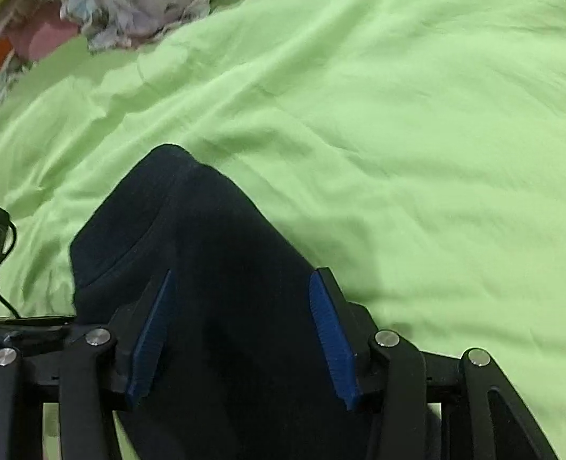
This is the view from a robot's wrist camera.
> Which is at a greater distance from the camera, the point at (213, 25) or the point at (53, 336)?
the point at (213, 25)
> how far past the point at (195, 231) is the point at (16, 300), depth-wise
8.0 cm
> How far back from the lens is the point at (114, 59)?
25.7 cm
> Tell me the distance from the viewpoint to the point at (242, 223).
14.7 cm
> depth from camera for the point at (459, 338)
12.0 cm
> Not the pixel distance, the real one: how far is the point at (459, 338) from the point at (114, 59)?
35.1 cm
